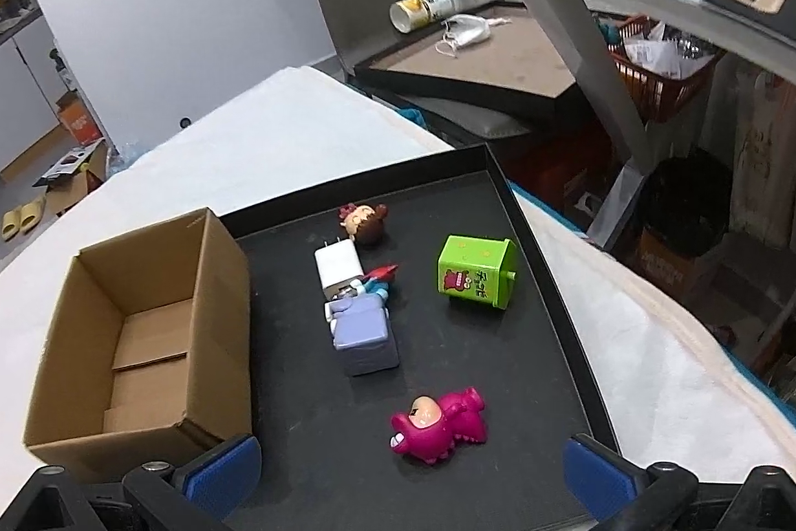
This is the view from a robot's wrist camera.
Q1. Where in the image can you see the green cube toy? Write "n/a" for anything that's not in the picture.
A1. (475, 273)

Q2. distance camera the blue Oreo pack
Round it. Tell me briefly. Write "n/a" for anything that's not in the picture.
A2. n/a

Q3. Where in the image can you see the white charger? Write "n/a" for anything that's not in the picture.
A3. (339, 270)

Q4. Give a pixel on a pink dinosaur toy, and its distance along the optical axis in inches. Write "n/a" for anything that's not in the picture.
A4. (440, 424), 12 inches

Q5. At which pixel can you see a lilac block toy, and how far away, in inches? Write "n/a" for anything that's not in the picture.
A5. (363, 336), 13 inches

